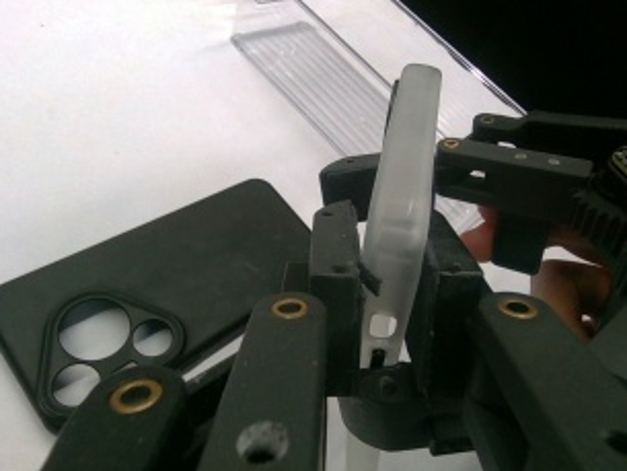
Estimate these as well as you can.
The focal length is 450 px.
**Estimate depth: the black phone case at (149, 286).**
225 mm

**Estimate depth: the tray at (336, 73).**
396 mm

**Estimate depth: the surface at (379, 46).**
449 mm

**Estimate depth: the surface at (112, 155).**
274 mm

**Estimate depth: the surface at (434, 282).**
75 mm

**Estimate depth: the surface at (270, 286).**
248 mm

